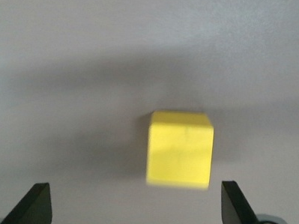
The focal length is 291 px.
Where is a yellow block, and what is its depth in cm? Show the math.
Position in the image: (181, 148)
Opposite edges: (147, 147), (212, 152)
Span in the image = sqrt((212 - 147)^2 + (152 - 147)^2) = 65 px
True span: about 4.9 cm
Depth = focal length * true span / span in the image = 291 * 4.9 / 65 = 21.9 cm
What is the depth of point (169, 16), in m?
0.255
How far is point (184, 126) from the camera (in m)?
0.223
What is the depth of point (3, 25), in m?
0.262
